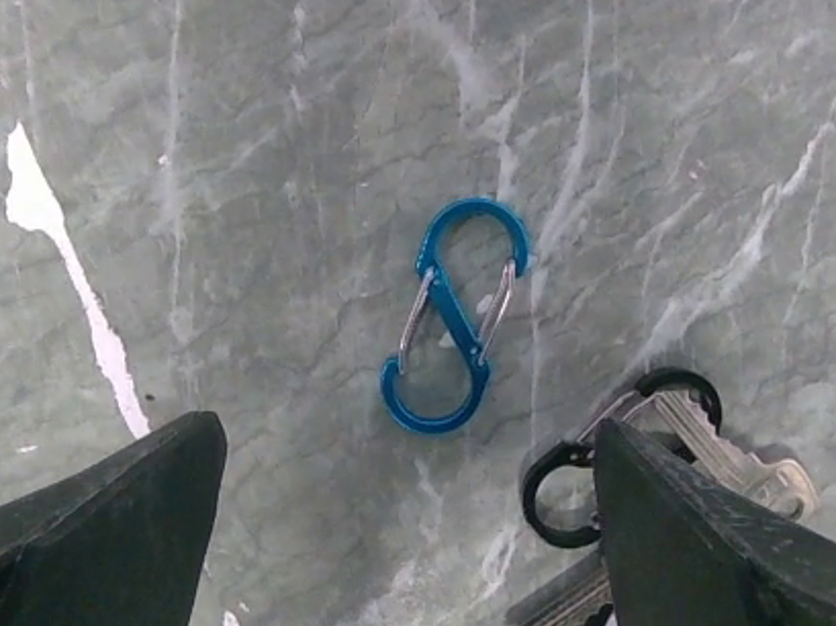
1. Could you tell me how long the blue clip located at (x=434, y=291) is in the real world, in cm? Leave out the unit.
5.2
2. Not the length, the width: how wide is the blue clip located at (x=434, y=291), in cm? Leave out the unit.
1.8
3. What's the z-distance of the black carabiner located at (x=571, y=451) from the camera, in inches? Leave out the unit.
7.0
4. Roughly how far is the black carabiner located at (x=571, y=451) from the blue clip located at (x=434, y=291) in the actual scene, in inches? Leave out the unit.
1.8
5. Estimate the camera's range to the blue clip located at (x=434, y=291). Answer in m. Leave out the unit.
0.172
